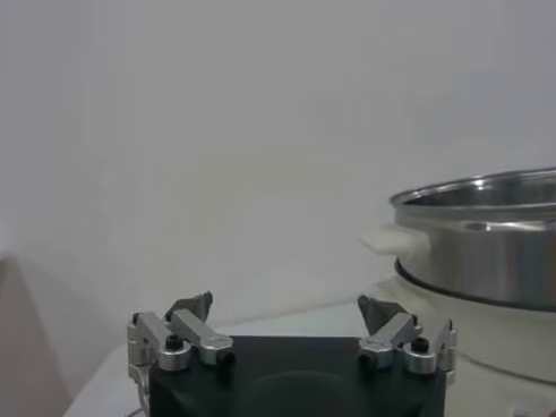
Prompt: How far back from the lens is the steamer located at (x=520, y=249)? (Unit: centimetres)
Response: approximately 26.7 centimetres

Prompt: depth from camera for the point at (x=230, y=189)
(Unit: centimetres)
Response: approximately 67.5 centimetres

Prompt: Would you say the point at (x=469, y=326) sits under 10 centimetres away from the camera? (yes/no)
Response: no

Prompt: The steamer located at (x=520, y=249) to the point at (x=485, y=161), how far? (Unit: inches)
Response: approximately 19.8 inches

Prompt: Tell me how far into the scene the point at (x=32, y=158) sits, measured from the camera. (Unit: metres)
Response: approximately 0.650 metres

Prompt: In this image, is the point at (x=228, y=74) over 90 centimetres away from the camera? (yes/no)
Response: no

